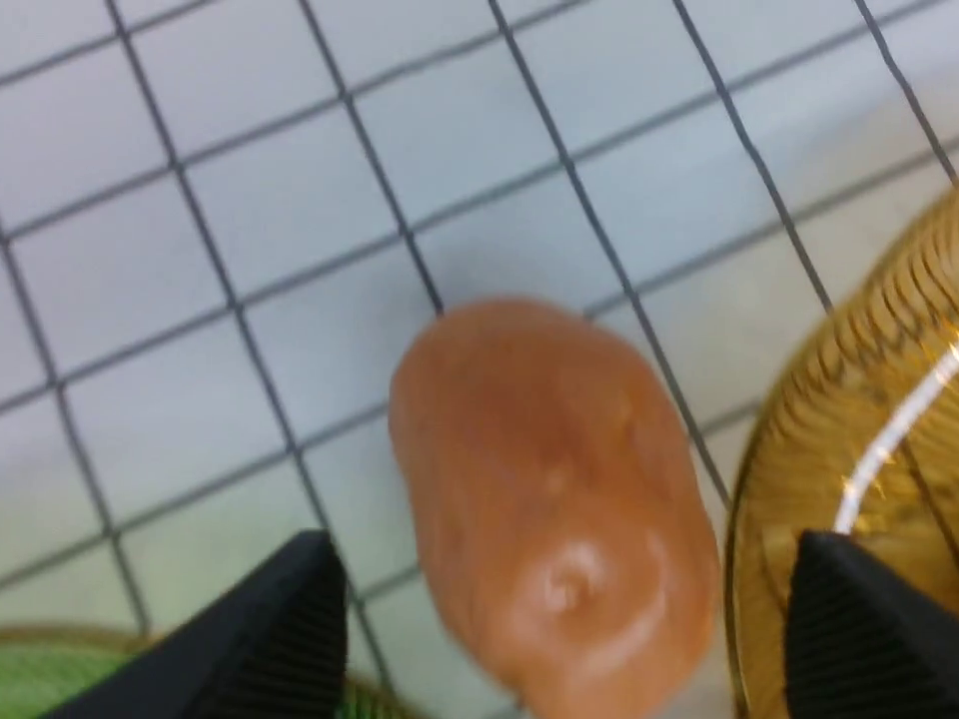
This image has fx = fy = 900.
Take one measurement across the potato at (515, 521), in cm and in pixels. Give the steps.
Real size ≈ 6.1 cm
Edges: (417, 549), (694, 473)
Apparent size = √((694 − 417)² + (549 − 473)²) = 287 px
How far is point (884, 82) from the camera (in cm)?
25.4
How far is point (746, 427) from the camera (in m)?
0.235
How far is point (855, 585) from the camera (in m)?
0.097
